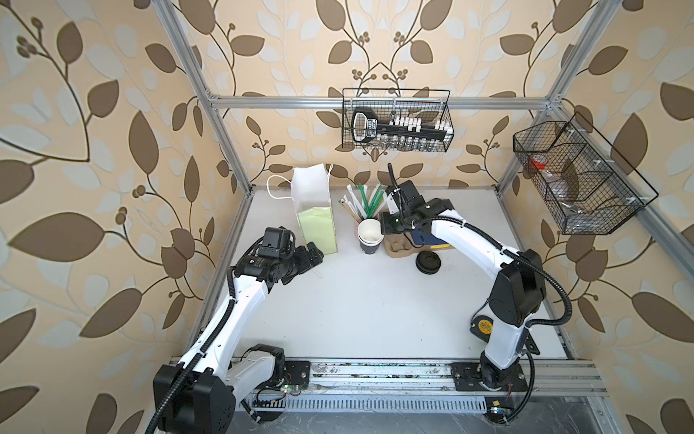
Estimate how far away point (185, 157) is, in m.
0.844
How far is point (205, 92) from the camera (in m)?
0.901
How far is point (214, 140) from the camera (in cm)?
101.9
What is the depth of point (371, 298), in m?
0.892
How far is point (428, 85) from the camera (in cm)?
90.1
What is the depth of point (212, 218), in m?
1.007
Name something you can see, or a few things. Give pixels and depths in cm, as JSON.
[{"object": "black plastic cup lid", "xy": [427, 262], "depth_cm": 96.3}, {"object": "black tool in basket", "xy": [366, 128], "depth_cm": 86.1}, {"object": "red item in basket", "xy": [536, 160], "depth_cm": 87.8}, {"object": "aluminium base rail", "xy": [311, 385], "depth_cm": 73.9}]
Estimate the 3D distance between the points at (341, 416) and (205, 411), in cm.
44.2
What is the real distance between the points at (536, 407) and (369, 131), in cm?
90.9
